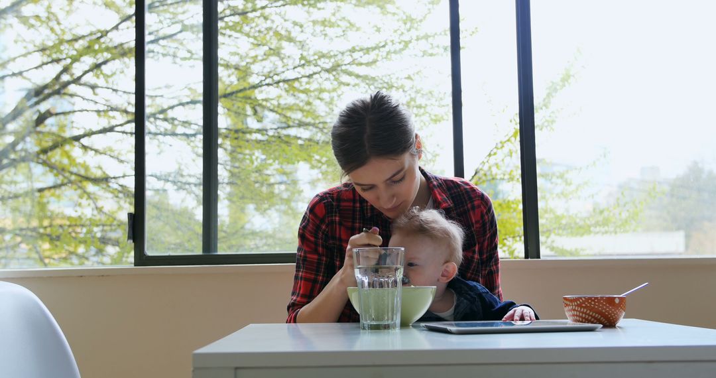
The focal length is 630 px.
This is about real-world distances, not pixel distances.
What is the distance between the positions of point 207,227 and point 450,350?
81.5 inches

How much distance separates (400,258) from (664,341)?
43cm

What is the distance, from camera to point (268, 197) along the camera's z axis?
2.72 m

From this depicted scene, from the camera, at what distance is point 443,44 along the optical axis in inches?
107

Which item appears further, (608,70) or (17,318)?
(608,70)

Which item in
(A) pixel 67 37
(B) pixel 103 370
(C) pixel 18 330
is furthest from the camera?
(A) pixel 67 37

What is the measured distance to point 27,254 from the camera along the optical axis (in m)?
2.77

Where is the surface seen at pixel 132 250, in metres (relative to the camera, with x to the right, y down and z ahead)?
(-0.97, 0.26, 2.71)

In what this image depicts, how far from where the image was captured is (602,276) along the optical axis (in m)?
2.38

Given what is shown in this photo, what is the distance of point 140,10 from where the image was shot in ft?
8.95

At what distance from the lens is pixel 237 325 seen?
7.91 ft

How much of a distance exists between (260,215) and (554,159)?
49.9 inches

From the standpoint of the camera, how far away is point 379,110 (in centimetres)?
163

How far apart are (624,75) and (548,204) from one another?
628mm

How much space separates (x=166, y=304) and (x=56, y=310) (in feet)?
1.45

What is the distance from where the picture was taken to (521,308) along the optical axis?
140 centimetres

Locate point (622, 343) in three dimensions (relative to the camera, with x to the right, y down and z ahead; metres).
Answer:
(0.35, 0.20, 0.82)

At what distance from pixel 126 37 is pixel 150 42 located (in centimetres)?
16

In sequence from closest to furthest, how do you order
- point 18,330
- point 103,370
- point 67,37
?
point 18,330
point 103,370
point 67,37

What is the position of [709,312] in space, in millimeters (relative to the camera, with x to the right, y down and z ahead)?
(1316, 461, 2355)

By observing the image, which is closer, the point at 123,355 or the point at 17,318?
the point at 17,318

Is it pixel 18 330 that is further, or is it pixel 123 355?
pixel 123 355

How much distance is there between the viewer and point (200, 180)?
2.71 m
